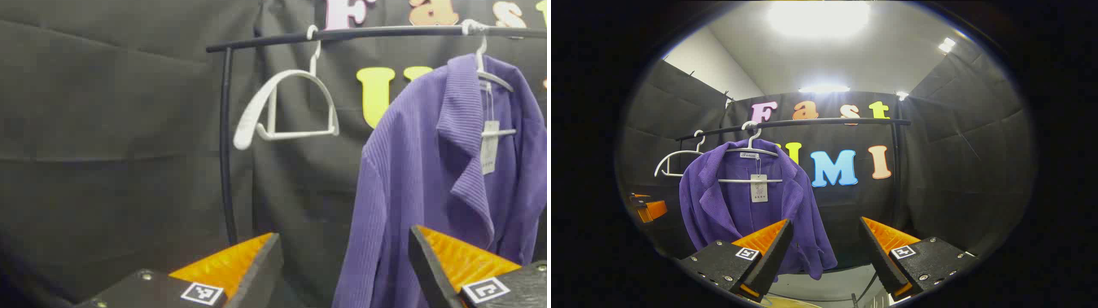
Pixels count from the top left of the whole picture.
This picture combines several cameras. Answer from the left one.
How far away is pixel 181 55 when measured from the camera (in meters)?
0.918

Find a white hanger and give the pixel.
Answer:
[496,82]

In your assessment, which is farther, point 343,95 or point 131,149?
point 343,95

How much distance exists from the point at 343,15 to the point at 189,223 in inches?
49.06

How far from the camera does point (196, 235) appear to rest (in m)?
1.037

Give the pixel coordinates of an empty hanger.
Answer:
(283, 106)

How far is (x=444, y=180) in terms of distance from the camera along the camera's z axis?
256 mm

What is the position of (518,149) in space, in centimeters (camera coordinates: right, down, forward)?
(36.7, 1.6, 27.0)

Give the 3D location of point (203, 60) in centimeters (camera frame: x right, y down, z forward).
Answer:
(-31.6, -42.2, 101.1)

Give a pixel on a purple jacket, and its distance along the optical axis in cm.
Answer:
[442, 196], 25.8 cm

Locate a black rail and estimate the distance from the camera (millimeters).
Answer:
(401, 32), 316 millimeters

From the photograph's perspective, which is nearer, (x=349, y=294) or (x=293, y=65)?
(x=349, y=294)

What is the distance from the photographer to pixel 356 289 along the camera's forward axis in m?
0.249

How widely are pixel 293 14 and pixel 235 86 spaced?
518 millimetres

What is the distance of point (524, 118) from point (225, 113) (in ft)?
1.820

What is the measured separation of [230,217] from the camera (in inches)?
23.77

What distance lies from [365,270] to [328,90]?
2.959ft

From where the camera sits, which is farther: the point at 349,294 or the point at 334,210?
the point at 334,210

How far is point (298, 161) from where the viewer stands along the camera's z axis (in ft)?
3.623

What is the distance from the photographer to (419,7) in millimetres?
842

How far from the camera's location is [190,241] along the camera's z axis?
1009 millimetres
